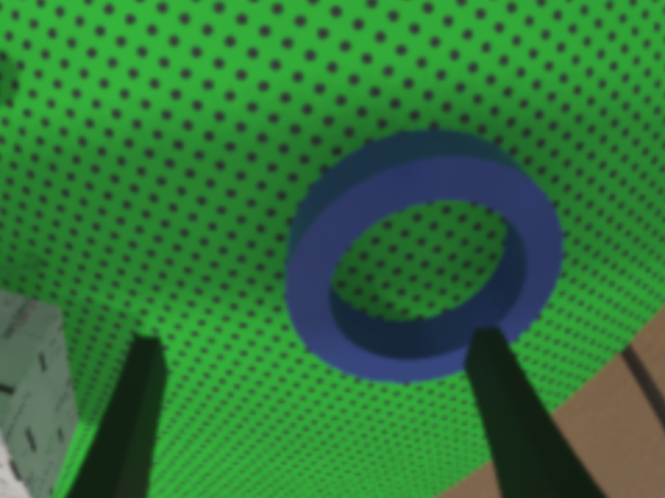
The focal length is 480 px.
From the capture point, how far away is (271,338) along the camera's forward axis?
0.219m

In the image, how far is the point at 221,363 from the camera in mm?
228

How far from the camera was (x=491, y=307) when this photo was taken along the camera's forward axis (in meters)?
0.199

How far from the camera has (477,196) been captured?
0.506 ft

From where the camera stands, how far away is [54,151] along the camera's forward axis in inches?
6.25

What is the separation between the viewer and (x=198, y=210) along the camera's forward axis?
6.98 inches

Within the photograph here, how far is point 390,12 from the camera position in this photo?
0.460ft

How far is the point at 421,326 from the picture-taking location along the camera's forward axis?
0.214 meters

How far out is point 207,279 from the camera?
0.646 feet
